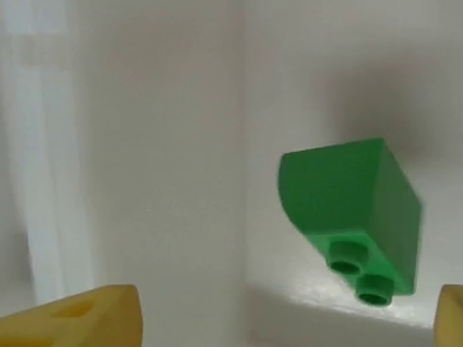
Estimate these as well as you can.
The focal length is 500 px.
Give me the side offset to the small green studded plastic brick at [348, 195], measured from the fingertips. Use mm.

right 15 mm

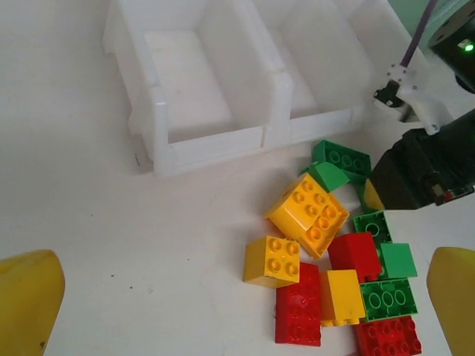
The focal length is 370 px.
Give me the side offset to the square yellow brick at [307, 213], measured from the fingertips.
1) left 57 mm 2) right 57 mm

2)

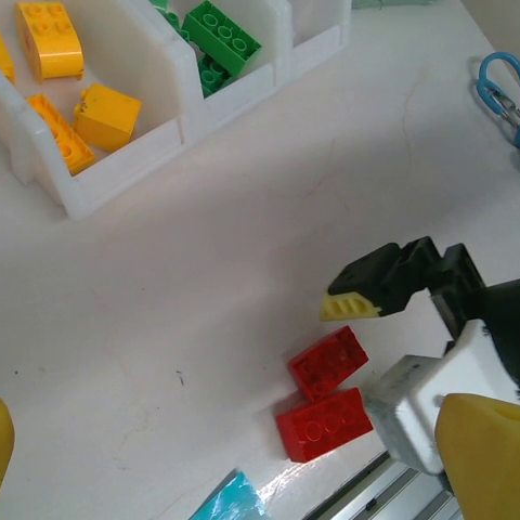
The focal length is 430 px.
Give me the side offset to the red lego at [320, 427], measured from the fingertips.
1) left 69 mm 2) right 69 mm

2)

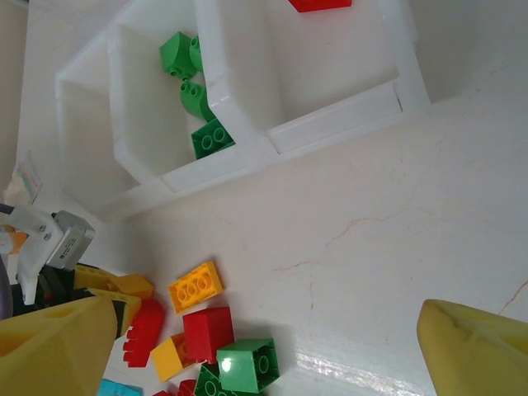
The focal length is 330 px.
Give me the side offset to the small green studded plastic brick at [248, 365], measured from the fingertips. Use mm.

left 13 mm

